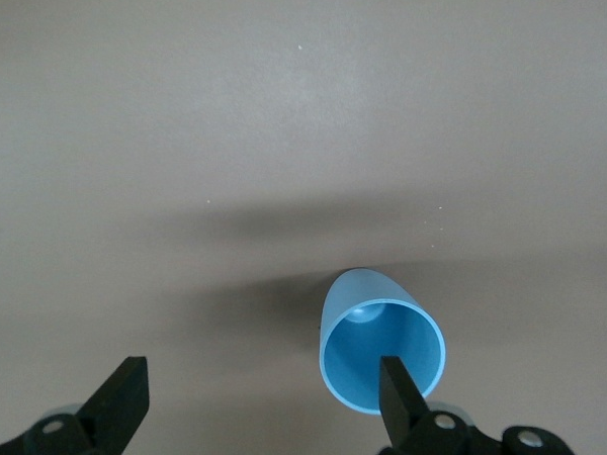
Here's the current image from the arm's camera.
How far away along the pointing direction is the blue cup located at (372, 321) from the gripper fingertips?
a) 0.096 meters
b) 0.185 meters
b) 0.185 meters
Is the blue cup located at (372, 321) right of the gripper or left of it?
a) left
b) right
b) right
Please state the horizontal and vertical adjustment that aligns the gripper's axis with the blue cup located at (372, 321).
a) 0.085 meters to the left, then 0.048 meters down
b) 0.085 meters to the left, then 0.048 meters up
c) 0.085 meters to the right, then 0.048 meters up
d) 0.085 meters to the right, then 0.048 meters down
d) 0.085 meters to the right, then 0.048 meters down
